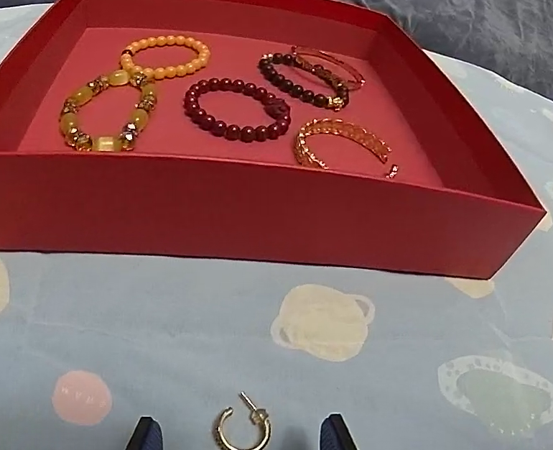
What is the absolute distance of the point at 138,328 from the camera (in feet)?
0.470

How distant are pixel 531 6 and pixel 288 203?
1.292 m

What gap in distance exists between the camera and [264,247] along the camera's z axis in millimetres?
170

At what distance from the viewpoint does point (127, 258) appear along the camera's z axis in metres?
0.162

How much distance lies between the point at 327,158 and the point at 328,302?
0.097 meters

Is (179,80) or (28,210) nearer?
(28,210)

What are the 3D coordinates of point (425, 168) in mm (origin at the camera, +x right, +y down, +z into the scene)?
(91, -37, 260)

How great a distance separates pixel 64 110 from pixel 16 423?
0.163m

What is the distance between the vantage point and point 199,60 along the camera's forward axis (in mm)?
282

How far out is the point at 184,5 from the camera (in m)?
0.312

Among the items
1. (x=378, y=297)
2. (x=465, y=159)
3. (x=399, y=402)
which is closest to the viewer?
(x=399, y=402)

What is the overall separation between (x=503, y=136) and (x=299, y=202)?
10.95 inches

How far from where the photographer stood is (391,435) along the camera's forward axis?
137 millimetres

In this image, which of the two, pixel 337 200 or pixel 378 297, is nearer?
pixel 337 200

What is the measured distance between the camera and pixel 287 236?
16.6 cm

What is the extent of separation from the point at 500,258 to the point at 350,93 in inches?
6.56

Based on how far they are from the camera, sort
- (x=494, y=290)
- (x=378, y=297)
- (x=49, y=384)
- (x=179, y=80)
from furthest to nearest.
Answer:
(x=179, y=80), (x=494, y=290), (x=378, y=297), (x=49, y=384)

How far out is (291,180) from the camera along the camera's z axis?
0.146 metres

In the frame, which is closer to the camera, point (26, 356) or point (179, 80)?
point (26, 356)

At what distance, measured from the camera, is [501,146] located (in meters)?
0.203

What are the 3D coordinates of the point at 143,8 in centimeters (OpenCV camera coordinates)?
(-9.8, -17.4, 30.7)

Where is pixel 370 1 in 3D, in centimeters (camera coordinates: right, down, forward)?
(19.8, -46.6, 81.8)

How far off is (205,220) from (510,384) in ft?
0.475
